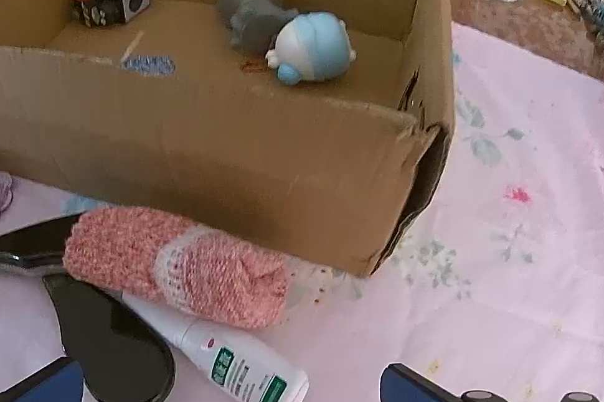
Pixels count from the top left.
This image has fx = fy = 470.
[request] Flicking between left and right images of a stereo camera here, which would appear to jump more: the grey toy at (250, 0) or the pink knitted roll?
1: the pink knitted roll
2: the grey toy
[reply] 1
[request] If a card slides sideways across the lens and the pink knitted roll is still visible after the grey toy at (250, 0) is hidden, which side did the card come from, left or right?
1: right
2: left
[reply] 1
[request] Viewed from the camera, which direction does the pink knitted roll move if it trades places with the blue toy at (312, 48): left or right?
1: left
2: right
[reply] 2
